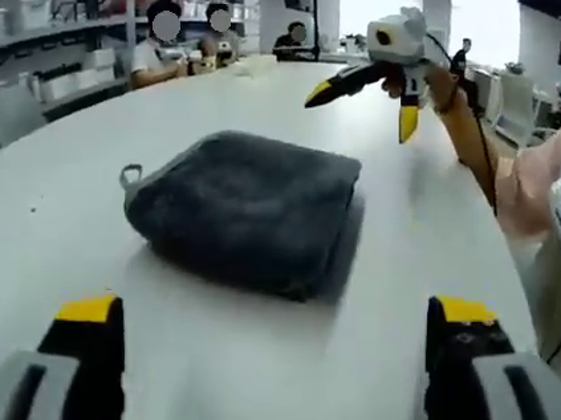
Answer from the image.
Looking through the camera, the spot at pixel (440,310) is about 4 in away.
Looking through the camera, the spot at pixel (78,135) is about 21 in away.
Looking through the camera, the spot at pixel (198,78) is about 44 in away.
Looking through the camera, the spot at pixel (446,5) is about 145 in away.
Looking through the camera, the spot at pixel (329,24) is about 189 in away.
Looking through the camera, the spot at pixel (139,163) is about 16 in away.
